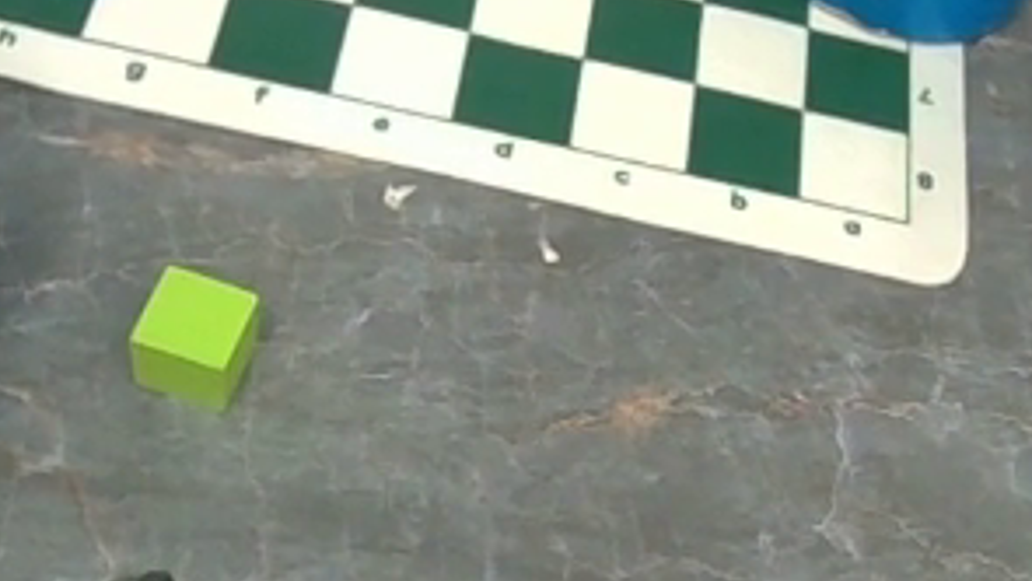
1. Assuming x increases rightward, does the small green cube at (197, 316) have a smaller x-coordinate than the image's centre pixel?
yes
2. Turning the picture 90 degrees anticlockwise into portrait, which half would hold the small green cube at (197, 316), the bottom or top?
bottom
